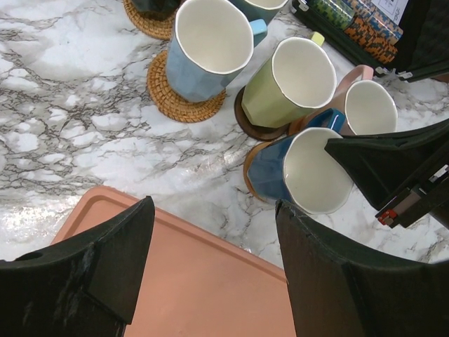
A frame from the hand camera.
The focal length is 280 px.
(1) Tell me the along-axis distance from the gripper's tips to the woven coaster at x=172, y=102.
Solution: around 22.0 centimeters
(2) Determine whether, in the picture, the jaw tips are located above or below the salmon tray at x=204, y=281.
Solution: above
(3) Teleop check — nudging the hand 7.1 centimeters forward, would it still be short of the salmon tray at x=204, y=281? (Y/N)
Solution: N
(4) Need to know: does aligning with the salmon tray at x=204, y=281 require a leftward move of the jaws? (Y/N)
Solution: Y
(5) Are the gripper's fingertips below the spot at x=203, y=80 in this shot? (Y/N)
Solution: Y
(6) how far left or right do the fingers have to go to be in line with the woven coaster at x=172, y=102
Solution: left: 6.5 centimeters
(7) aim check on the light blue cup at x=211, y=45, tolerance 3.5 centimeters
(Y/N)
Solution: Y
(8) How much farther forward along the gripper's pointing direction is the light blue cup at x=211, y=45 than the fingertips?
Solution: around 21.4 centimeters
